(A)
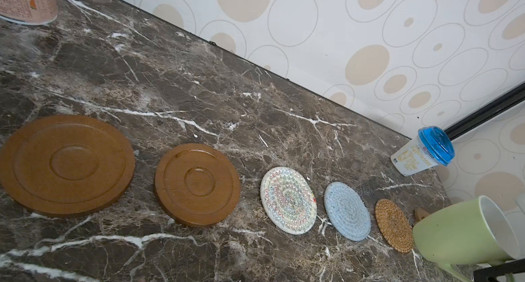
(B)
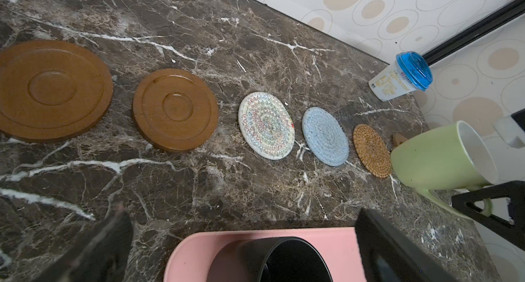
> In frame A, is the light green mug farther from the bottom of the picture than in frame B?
no
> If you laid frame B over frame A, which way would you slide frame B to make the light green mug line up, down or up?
down
